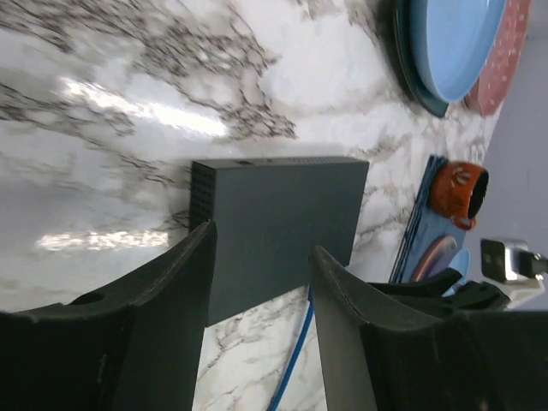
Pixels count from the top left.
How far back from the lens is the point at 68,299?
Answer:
~0.166 m.
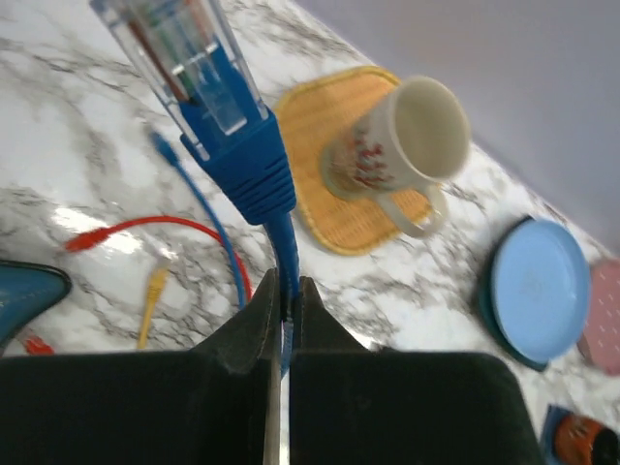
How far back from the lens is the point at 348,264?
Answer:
~0.444 m.
